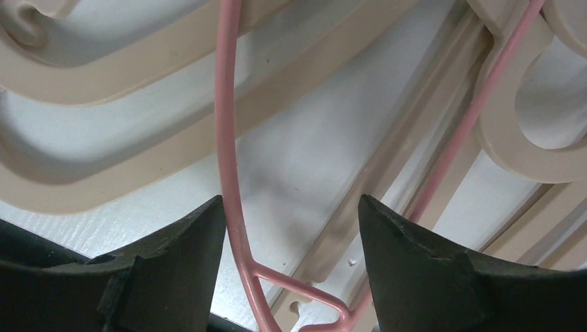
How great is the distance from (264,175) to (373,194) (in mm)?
61

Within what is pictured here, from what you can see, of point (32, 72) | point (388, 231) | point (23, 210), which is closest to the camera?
point (388, 231)

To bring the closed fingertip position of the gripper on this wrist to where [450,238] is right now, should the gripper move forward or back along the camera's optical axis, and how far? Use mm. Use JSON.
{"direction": "forward", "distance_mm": 27}

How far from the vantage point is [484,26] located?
13.4cm

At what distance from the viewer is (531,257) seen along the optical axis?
0.183m

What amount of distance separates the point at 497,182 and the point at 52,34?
232 mm

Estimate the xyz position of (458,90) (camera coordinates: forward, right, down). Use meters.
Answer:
(0.149, 0.082, -0.038)

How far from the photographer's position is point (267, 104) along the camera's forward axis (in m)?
0.140

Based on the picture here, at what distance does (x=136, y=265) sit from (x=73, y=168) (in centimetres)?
10.8

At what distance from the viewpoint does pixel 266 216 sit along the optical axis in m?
0.161

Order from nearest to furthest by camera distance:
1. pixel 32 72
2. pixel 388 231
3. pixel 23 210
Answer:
pixel 388 231 < pixel 32 72 < pixel 23 210

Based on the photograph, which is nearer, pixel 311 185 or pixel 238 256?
pixel 238 256

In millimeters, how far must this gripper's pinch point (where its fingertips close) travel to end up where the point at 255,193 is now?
21

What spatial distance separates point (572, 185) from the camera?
0.547ft

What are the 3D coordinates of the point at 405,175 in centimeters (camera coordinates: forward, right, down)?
(16.3, 6.0, 0.5)

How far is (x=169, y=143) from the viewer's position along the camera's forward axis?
14.5cm

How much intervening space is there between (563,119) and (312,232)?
14.9cm

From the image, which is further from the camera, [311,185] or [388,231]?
[311,185]

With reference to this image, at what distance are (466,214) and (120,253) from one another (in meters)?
0.174

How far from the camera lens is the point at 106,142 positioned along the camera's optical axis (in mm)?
142

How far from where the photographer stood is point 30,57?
12.2cm

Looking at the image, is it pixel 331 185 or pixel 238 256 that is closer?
pixel 238 256

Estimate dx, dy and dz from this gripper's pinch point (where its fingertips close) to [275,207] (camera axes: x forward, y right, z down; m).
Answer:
(0.011, -0.009, 0.005)

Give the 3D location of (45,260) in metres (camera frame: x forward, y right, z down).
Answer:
(0.161, -0.136, 0.051)

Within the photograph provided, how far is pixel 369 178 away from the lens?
16.1cm

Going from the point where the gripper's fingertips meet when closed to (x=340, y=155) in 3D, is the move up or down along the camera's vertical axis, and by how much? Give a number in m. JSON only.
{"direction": "up", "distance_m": 0.022}

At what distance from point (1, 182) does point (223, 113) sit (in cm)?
11.3
